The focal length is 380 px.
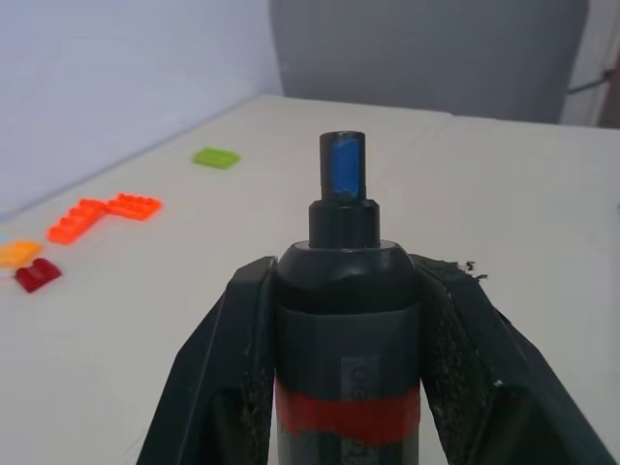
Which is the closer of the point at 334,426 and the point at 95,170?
the point at 334,426

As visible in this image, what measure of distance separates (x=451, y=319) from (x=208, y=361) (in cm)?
4.3

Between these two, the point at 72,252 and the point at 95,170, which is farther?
the point at 95,170

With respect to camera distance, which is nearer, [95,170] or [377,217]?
[377,217]

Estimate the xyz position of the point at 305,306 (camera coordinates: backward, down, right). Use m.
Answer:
(-0.078, 0.015, -0.001)

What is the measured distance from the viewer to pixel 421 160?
48.2 cm

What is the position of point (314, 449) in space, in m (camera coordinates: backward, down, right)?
(-0.081, 0.046, 0.001)

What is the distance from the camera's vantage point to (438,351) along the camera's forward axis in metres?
0.07

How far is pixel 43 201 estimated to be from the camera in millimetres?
518

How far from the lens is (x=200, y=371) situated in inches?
2.46

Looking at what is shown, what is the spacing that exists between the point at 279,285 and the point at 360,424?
1.31 inches

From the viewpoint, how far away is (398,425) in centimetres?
8.1

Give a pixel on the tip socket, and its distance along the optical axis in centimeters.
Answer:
(341,167), 7.8 centimeters

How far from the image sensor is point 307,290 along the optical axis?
0.255 ft

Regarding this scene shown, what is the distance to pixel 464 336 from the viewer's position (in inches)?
2.50

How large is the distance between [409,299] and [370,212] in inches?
0.78

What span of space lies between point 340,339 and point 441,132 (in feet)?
1.75

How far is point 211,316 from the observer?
7.1 cm
